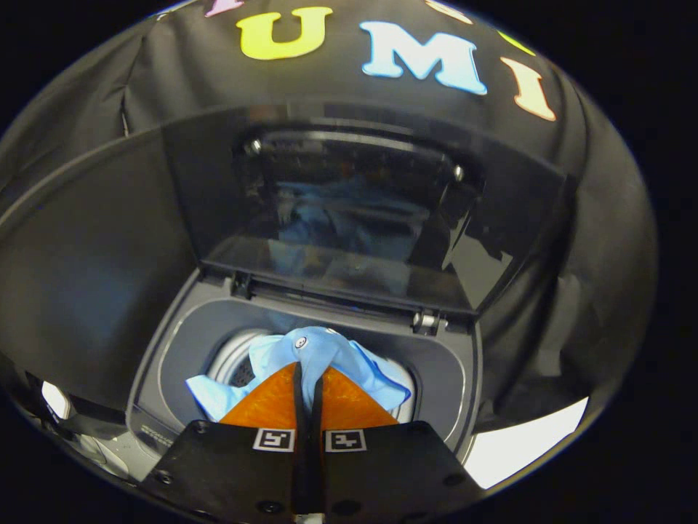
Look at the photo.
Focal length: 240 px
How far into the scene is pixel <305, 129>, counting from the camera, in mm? Approximately 160mm.
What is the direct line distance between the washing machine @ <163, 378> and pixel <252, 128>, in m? roughly 0.313m
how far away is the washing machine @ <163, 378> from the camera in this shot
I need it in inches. I'd say 6.9in.
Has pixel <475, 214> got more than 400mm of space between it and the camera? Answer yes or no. No.
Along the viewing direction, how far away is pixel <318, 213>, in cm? Somewhere near 21.9cm.
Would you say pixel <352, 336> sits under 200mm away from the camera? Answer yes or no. No.
